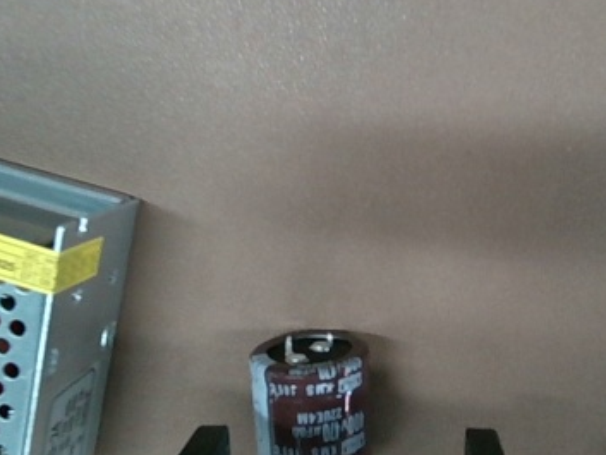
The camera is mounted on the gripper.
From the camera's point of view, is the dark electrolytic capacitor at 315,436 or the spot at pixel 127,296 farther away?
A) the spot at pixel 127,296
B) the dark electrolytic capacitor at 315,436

A) the spot at pixel 127,296

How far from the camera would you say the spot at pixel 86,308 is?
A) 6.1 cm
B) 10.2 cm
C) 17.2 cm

C) 17.2 cm

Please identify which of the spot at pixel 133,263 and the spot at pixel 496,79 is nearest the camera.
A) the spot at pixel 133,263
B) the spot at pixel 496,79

B) the spot at pixel 496,79

